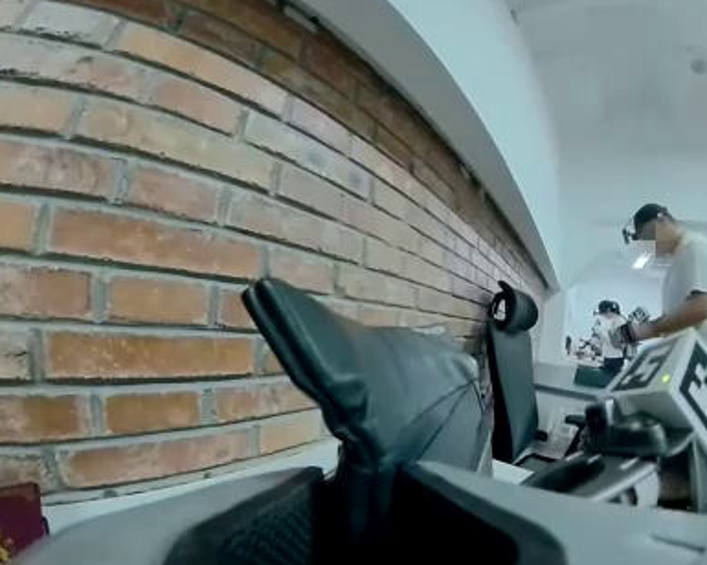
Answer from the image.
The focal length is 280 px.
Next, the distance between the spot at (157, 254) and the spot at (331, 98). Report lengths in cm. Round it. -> roughly 36cm
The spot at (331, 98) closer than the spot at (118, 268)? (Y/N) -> N
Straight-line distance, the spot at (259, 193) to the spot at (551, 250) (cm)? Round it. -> I'd say 167cm.
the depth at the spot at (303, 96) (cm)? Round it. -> 40cm or so.
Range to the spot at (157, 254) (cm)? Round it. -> Somewhere near 26cm.
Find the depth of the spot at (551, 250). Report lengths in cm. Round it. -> Roughly 143cm.
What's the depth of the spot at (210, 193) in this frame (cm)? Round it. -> I'd say 30cm.
